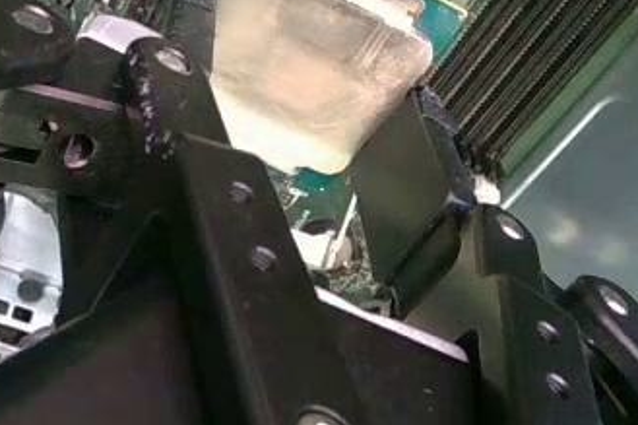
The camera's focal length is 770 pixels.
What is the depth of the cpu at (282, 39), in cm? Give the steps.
True size: about 4.1 cm
Opposite edges: (213, 2), (395, 102)
Size in pixels = sqrt((395 - 213)^2 + (102 - 2)^2) = 208 px
Distance = focal length * true size / size in pixels = 770 * 4.1 / 208 = 15.2 cm
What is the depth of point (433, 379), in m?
0.086
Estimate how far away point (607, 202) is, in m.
0.220
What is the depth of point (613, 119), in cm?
23.1
